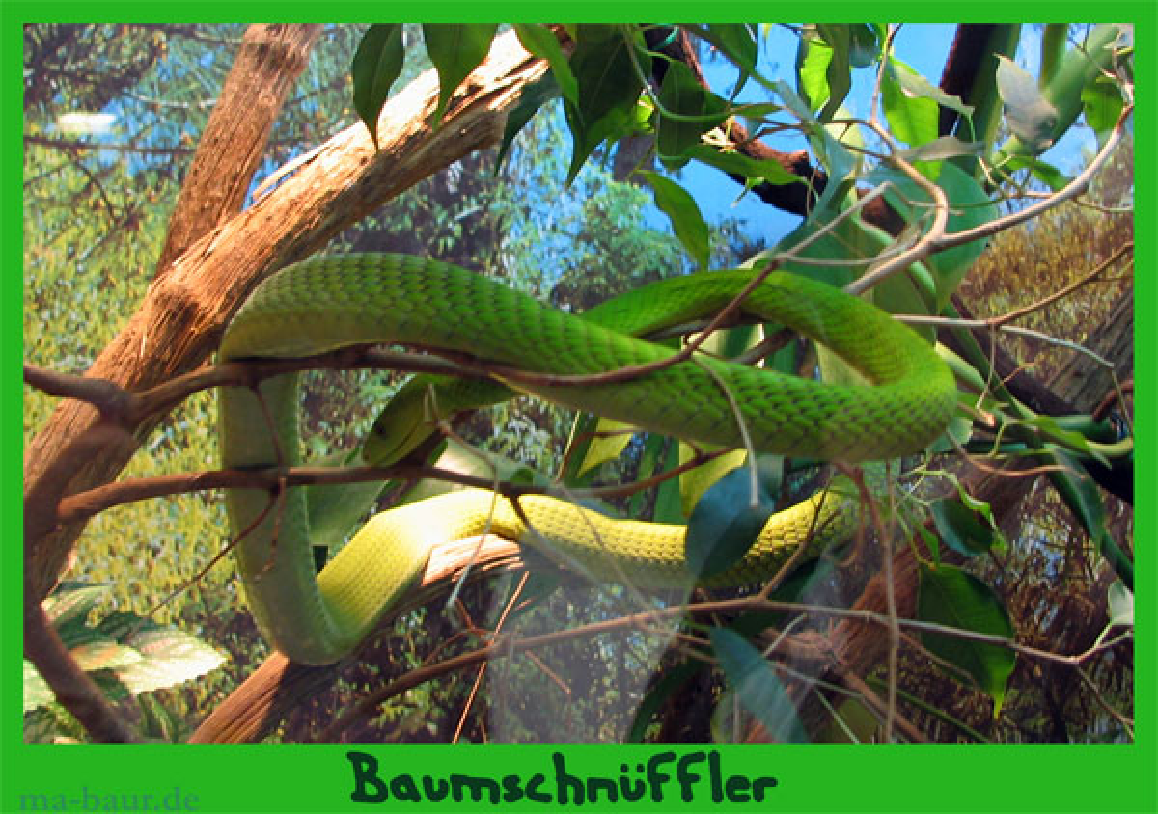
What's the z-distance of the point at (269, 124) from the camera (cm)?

66.1

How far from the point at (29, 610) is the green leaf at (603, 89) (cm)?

31.5

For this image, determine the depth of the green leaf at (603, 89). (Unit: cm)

53.0

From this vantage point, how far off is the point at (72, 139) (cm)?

54.5

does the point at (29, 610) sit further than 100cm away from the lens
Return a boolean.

false

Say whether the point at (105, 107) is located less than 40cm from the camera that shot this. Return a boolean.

false

